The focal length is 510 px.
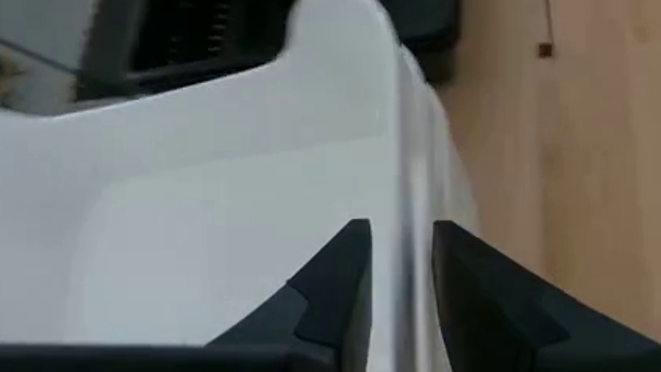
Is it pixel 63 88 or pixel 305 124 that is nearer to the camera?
pixel 305 124

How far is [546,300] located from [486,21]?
38.3 centimetres

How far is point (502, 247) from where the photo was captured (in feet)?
1.15

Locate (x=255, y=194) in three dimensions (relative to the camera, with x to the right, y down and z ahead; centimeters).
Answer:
(-3.0, 0.3, 20.5)

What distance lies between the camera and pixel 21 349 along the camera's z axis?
38mm

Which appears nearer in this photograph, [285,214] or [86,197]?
[285,214]

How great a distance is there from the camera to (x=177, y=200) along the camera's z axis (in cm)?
22.2

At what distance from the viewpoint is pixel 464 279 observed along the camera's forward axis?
0.08 m

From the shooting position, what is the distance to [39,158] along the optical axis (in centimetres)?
21.5

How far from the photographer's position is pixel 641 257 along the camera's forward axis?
0.31 m

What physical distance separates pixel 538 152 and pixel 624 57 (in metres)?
0.09

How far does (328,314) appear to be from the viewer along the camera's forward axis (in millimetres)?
67

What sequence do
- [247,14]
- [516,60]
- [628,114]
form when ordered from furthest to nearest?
[516,60], [628,114], [247,14]

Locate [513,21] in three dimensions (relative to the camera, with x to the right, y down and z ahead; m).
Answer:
(0.148, -0.133, 0.395)

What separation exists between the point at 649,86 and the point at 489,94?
4.31 inches

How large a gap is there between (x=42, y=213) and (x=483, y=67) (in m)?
0.32

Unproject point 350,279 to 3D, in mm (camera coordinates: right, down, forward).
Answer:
(3, 14, 78)

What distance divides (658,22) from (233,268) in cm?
34.4

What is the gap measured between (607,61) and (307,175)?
0.28m

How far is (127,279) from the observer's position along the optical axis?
22.3 centimetres

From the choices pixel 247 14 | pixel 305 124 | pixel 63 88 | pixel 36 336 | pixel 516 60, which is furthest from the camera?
pixel 63 88

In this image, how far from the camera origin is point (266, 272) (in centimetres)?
19.5

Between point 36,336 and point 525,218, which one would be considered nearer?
point 36,336
